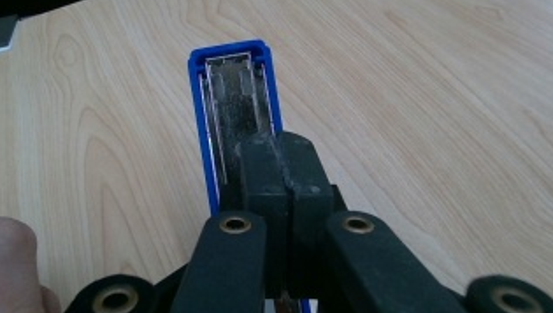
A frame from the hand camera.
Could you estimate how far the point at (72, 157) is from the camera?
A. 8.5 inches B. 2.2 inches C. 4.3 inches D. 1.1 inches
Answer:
A. 8.5 inches
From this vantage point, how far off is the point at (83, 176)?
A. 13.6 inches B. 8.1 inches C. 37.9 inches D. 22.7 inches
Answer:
B. 8.1 inches
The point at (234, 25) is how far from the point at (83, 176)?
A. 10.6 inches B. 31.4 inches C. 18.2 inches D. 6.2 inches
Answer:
D. 6.2 inches
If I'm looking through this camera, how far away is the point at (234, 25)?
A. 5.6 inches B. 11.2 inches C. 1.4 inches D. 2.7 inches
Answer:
B. 11.2 inches
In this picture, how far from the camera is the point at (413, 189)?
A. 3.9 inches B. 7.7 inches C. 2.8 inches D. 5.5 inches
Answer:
B. 7.7 inches
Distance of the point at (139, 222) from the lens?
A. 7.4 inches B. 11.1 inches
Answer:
A. 7.4 inches
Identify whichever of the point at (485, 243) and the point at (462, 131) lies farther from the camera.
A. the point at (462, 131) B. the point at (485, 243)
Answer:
A. the point at (462, 131)
